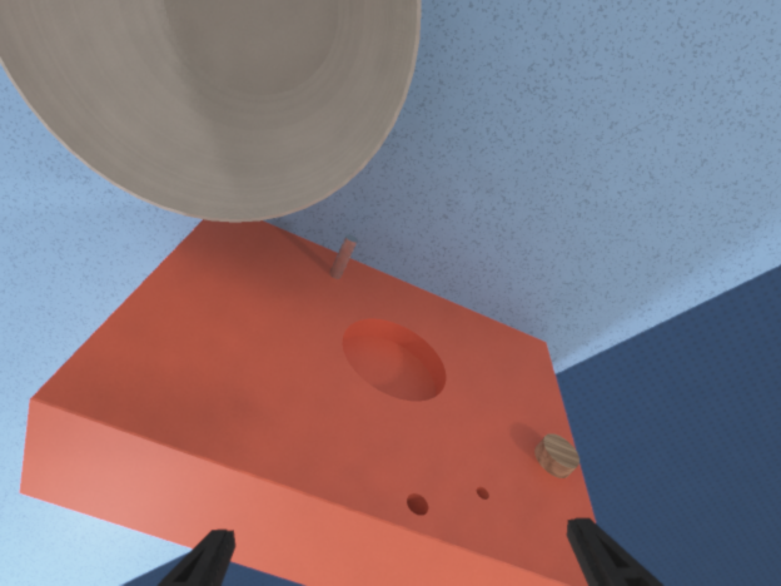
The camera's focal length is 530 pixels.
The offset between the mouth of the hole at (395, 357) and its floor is 1.1cm.
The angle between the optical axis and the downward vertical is 32°.
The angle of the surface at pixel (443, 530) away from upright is 0°.
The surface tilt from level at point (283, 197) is 73°.
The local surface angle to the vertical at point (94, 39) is 35°.
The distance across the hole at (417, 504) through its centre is 0.8cm.
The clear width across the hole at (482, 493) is 0.5cm.
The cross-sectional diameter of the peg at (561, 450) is 1.7cm.
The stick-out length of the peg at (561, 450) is 0.7cm.
